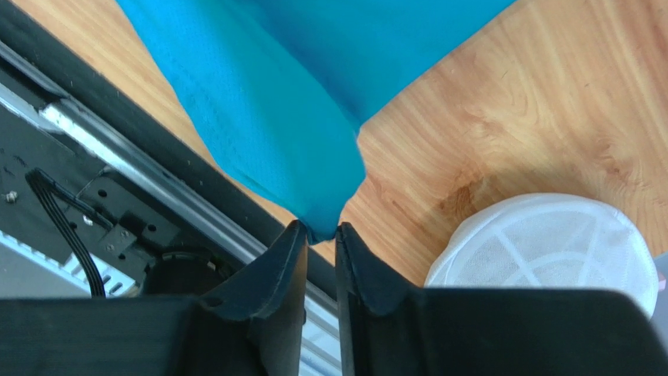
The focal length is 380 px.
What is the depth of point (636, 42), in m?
0.217
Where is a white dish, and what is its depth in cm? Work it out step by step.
Location: (549, 246)
Opposite edges: (454, 234), (654, 263)
Size in the image = √((654 − 454)² + (263 − 234)²) = 202 px
Actual size ≈ 13.8 cm
Depth = focal length × actual size / size in the image = 380 × 13.8 / 202 = 26.0 cm
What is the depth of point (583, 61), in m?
0.223
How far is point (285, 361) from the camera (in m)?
0.076
